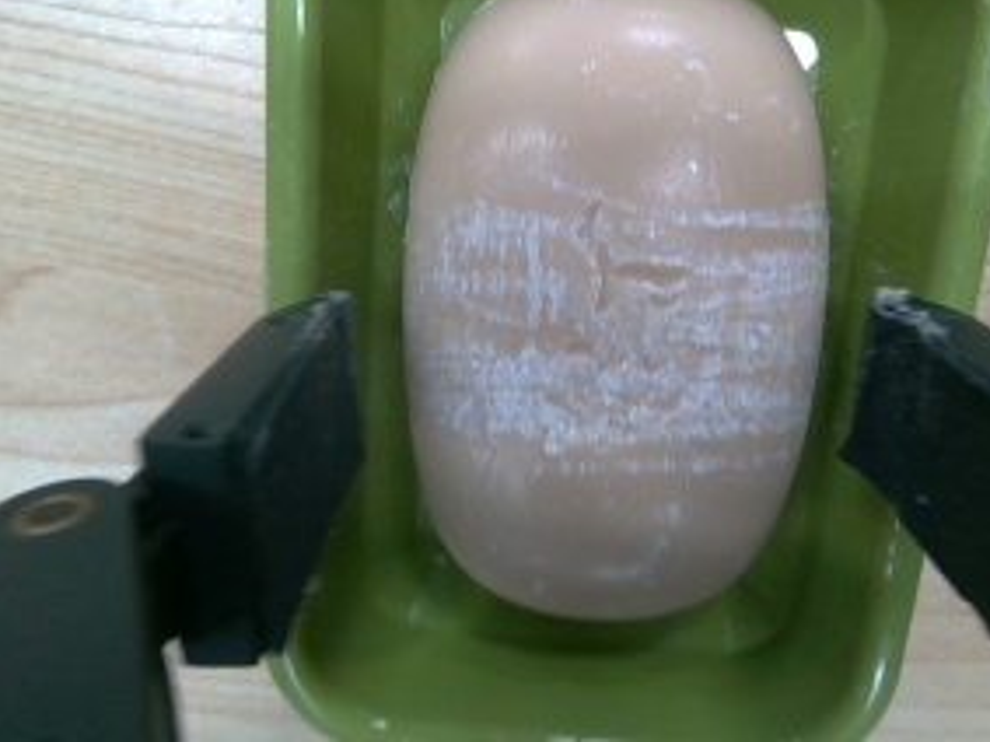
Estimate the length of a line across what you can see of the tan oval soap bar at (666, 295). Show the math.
True span ≈ 4.5 cm
Endpoints: (408, 285), (820, 302)
Apparent span = √((820 - 408)² + (302 - 285)²) = 412 px
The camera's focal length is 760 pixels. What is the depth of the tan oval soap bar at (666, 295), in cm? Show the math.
Depth = focal length × true span / apparent span = 760 × 4.5 / 412 = 8.3 cm
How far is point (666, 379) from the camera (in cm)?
8.1
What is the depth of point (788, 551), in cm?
12.7
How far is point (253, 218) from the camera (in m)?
0.132
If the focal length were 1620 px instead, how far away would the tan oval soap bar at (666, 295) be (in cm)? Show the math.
Depth = focal length × true span / apparent span = 1620 × 4.5 / 412 = 17.7 cm
